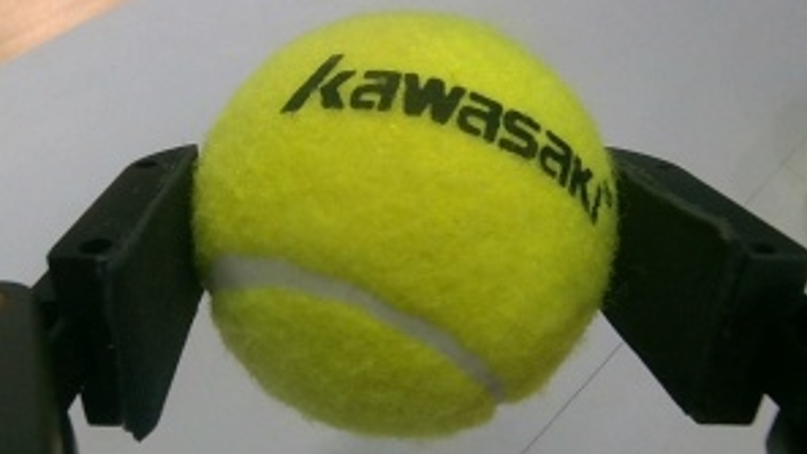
From the image, the width of the tennis ball at x=403, y=178 is estimated at 65 millimetres.
The depth at the tennis ball at x=403, y=178 is 77 millimetres.
